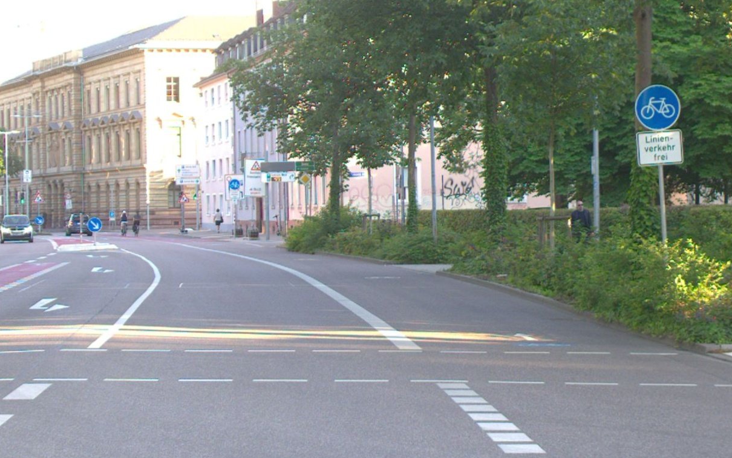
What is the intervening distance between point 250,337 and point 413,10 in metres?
23.1

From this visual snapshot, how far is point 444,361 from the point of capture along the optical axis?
2084 cm

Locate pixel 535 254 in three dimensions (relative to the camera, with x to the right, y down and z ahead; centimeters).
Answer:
(330, 49, 4053)

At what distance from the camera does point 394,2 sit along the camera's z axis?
46016 millimetres

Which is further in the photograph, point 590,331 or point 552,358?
point 590,331

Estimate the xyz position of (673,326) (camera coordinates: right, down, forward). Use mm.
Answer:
(3713, 1164, 25118)

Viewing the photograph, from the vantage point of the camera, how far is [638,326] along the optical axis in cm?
2717

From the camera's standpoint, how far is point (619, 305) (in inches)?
1146

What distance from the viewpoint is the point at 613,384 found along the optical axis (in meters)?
18.3

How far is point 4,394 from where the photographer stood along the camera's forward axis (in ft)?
56.0

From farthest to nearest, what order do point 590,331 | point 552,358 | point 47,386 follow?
point 590,331 > point 552,358 > point 47,386

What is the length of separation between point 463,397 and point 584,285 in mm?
17142

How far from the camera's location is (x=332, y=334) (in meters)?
25.4

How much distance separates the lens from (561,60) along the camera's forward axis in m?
38.7

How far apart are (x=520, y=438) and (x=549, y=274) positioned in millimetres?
23024

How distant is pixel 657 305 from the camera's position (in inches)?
1022

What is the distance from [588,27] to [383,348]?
659 inches

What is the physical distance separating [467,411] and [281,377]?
3.58 m

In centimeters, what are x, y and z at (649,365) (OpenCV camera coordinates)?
(282, 134, 2066)

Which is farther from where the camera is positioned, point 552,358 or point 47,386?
point 552,358

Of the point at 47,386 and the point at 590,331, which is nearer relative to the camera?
the point at 47,386

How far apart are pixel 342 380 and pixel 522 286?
65.9 ft

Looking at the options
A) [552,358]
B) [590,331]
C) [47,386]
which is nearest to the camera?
[47,386]
